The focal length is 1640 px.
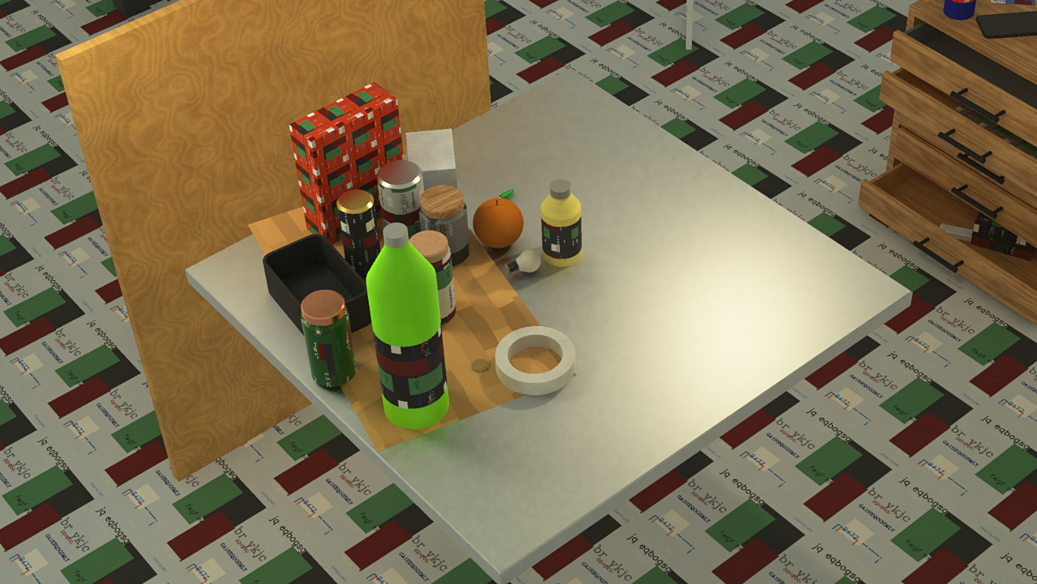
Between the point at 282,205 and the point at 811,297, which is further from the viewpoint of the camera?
the point at 282,205

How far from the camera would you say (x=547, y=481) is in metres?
2.11

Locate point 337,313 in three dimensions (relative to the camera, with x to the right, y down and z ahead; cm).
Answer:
(-23.9, 2.9, 216.3)

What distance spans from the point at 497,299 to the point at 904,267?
1.33m

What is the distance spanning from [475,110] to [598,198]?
1.973 feet

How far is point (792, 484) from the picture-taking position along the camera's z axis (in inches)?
117.57

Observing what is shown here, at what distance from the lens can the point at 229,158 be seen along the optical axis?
2.72m

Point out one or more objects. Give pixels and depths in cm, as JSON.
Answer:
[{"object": "bulb", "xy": [524, 262], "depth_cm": 238.1}, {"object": "can", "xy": [358, 230], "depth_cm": 233.4}]

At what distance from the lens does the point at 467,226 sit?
7.845ft

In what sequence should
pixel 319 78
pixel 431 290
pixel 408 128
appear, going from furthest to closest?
pixel 408 128 → pixel 319 78 → pixel 431 290

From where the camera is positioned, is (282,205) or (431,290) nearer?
(431,290)

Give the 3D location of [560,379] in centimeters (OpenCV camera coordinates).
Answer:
(5.6, 11.7, 221.6)

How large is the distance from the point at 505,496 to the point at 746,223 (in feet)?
2.07

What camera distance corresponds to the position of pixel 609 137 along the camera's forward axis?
2630 mm

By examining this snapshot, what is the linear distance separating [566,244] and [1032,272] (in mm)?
1373

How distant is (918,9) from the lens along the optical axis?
3.27 metres

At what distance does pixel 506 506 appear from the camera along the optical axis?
208.1cm

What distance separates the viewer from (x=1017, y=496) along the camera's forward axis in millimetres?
2943
